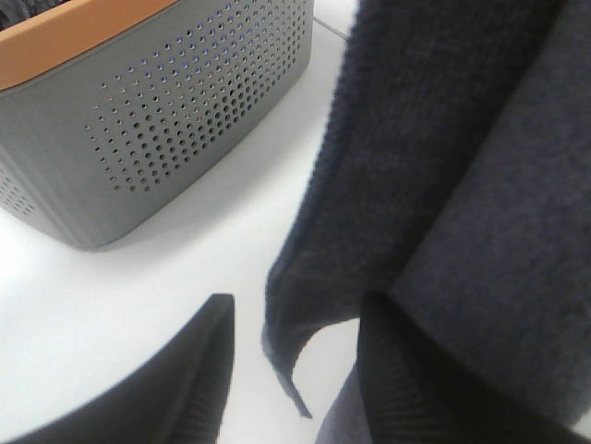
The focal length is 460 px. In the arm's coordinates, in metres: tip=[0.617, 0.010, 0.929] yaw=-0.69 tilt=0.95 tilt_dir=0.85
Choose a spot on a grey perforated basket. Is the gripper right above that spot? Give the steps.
Grey perforated basket: pixel (109, 133)
Spot straight below the gripper: (275, 436)
Offset right in the picture ≈ -0.112 m
Offset up in the picture ≈ 0.163 m
Picture right, in the arm's axes = (cos(yaw), sin(yaw)) = (cos(-0.69), sin(-0.69)) = (0.771, -0.637)
Picture up, in the arm's axes = (-sin(yaw), cos(yaw)) = (0.637, 0.771)
Move = offset right × picture right + offset up × picture up = -0.112 × (0.771, -0.637) + 0.163 × (0.637, 0.771) = (0.017, 0.197) m
New position = tip + move = (0.617, 0.010) + (0.017, 0.197) = (0.634, 0.207) m
Length of the move = √(0.017² + 0.197²) = 0.198 m
Lined up (within 0.02 m)? 0.198 ≥ 0.02, so no
